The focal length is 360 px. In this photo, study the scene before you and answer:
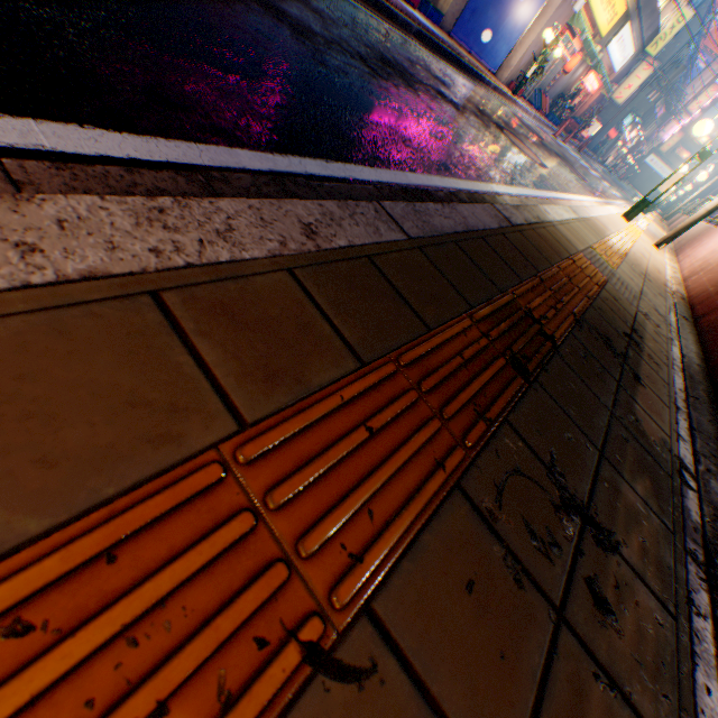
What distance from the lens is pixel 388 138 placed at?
113 inches

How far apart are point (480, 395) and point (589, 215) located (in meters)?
5.46

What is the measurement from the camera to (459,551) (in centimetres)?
72

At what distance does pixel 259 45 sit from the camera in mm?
2518

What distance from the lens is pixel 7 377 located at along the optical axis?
493 mm

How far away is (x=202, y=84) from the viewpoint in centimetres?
174

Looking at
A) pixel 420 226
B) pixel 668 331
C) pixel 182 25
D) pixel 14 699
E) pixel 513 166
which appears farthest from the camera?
pixel 513 166

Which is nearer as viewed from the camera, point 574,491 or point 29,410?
point 29,410

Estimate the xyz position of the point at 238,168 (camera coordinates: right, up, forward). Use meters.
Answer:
(-0.50, 0.79, 1.48)

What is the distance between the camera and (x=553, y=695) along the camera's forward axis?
647 mm

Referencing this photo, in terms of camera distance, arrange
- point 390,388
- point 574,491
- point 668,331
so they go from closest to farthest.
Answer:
1. point 390,388
2. point 574,491
3. point 668,331

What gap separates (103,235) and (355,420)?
62 centimetres

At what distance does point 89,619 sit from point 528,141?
1176cm

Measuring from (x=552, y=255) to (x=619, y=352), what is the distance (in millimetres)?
881

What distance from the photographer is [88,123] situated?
3.84 feet

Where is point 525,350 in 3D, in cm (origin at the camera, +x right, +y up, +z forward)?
(66, 3, 141)

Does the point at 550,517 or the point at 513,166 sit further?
the point at 513,166

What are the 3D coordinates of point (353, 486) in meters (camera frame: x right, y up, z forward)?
(-0.01, -0.24, 0.67)

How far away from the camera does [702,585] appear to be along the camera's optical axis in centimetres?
112

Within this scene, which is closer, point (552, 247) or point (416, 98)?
point (552, 247)

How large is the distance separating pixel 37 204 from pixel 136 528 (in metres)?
0.63

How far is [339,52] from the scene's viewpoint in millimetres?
3719

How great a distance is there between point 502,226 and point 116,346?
91.3 inches
